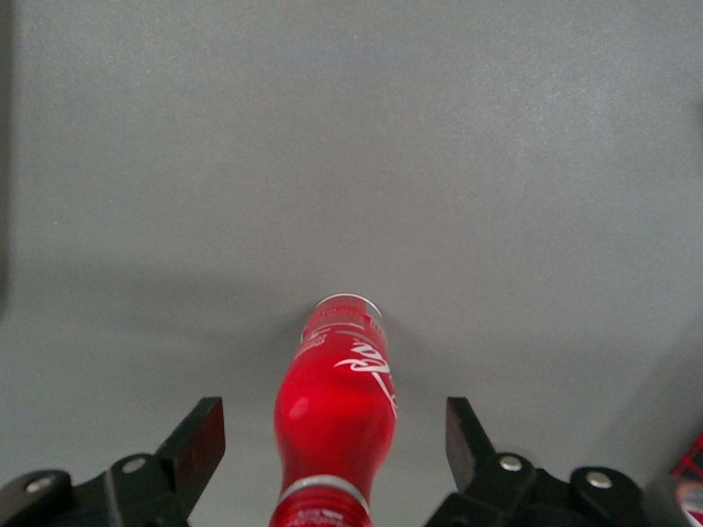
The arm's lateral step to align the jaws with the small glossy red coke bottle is 0.2 centimetres to the right.
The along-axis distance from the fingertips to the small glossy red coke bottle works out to 0.5 centimetres.
